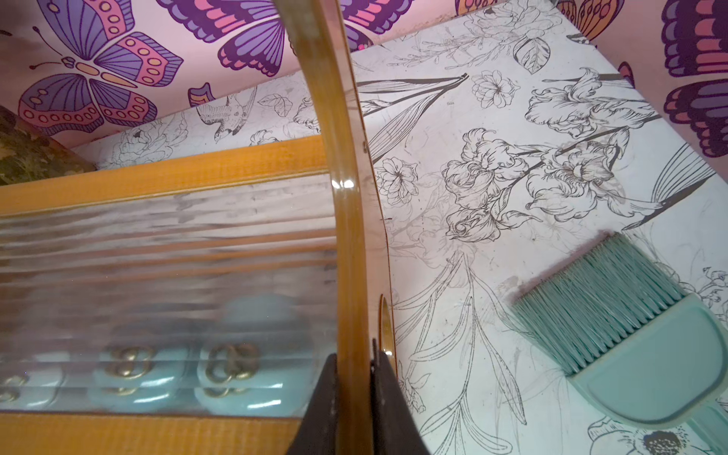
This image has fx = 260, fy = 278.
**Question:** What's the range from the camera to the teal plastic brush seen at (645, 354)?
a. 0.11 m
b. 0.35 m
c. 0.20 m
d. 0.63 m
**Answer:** c

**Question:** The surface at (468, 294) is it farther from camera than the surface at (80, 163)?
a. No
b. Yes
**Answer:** a

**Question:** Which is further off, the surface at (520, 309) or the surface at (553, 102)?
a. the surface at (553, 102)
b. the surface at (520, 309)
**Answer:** a

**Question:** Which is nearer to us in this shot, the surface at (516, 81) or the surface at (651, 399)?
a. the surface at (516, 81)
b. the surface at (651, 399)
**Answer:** b

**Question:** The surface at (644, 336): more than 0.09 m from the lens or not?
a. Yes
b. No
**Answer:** a

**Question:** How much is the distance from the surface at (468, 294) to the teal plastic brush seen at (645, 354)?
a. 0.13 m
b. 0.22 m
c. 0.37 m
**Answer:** a

